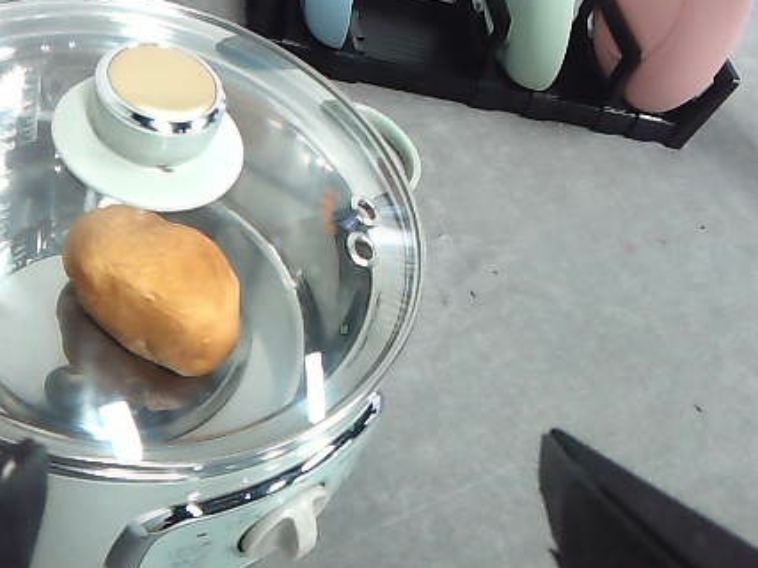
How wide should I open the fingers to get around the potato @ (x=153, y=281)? 6.0 cm.
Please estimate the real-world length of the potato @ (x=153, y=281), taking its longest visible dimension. 8.4 cm.
